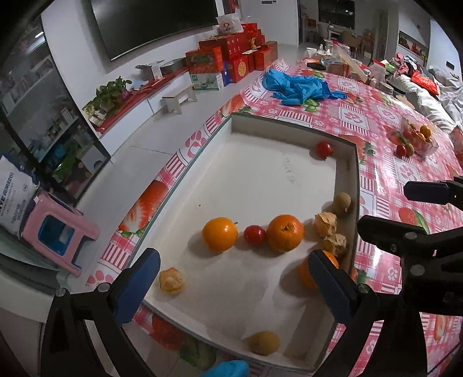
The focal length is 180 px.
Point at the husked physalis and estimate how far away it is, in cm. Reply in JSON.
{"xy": [171, 281], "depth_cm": 15.3}
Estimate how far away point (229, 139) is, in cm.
28.5
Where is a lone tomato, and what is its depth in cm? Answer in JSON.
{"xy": [324, 149], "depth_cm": 23.2}
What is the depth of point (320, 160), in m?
0.24
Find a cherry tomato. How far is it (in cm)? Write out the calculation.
Position in the image: (255, 235)
Edge pixels: (243, 235), (266, 235)
Size in the image = 266 - 243 = 23 px
True size ≈ 2.3 cm
Depth = focal length * true size / size in the image = 180 * 2.3 / 23 = 18.0 cm
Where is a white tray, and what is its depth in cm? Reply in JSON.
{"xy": [260, 169], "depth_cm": 24.3}
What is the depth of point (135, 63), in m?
1.15
